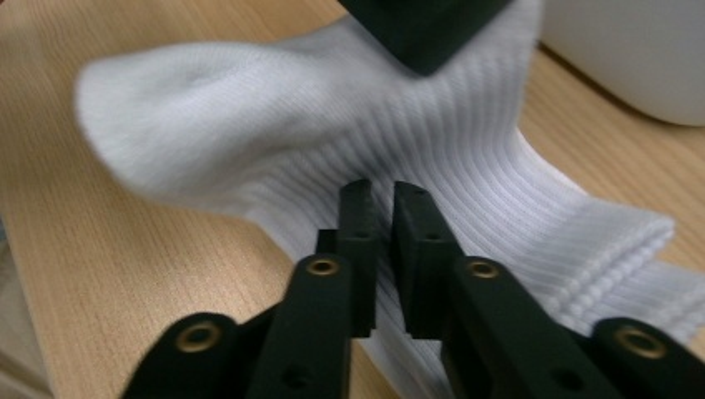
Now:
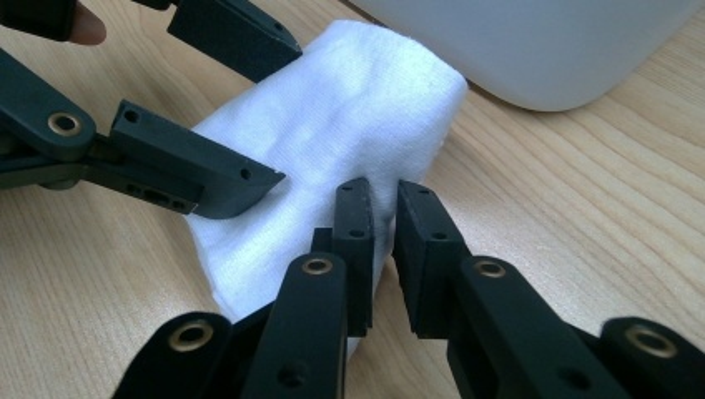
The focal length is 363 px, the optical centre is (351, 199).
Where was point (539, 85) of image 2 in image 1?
[686, 97]
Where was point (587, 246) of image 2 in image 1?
out of view
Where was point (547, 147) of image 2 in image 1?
[678, 162]
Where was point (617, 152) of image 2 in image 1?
out of view
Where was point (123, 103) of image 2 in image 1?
moved
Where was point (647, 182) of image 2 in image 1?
out of view
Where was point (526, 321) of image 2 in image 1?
on the gripper
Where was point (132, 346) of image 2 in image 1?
hidden
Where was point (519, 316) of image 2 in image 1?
on the gripper
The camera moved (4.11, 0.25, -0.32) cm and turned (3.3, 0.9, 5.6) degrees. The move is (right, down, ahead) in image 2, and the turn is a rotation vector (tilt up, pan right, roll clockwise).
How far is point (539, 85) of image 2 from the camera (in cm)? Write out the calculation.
Match in image 1: (686, 97)
Lens distortion: small
Corrected for the turn = (686, 97) rotated by (-3.3, -0.9, -5.6) degrees = (660, 90)
Disparity in x = 660 - 539 = 121 px
Pixels from centre = 660 - 351 = 309 px
Depth = (focal length * move right - pixels from centre * move ahead) / disparity = (363 * 4.11 - 309 * (-0.32)) / 121 = (1491.93 - (-98.88)) / 121 = 1590.81 / 121 = 13.1 cm
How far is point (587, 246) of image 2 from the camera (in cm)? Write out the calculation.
Match in image 1: out of view, so can't triangulate
Depth ~ 11.8 cm
